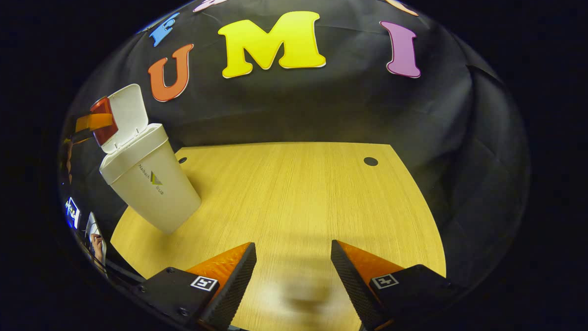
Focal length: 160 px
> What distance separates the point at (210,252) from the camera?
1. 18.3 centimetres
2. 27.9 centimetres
2
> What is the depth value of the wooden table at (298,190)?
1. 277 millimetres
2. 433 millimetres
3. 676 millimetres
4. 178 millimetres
2
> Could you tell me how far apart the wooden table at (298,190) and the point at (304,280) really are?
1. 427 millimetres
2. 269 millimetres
2
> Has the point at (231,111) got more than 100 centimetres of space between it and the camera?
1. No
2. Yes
1
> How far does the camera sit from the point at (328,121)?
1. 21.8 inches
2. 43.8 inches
1
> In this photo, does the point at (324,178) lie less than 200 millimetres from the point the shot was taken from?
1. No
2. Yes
1
